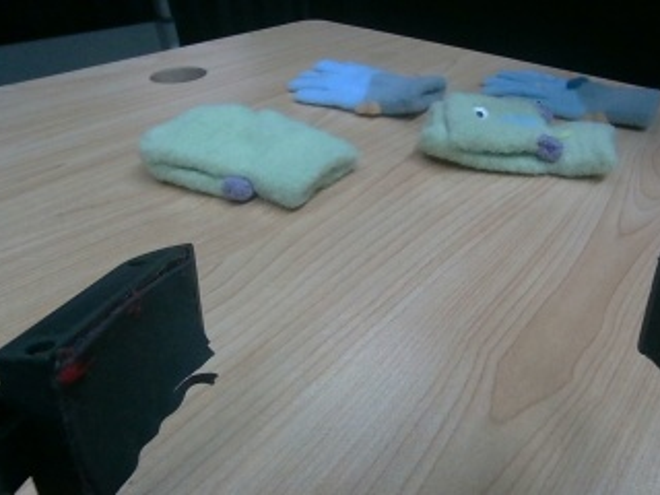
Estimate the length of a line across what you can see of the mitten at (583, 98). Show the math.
Actual size ≈ 13.0 cm
Endpoints: (483, 85), (656, 109)
Size in the image = sqrt((656 - 483)^2 + (109 - 85)^2) = 175 px
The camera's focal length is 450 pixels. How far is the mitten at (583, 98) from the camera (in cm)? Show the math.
Depth = focal length * actual size / size in the image = 450 * 13.0 / 175 = 33.4 cm
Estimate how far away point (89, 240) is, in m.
0.211
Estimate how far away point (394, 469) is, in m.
0.127
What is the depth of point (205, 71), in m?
0.421
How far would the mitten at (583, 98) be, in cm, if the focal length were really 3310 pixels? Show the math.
Depth = focal length * actual size / size in the image = 3310 * 13.0 / 175 = 245.9 cm
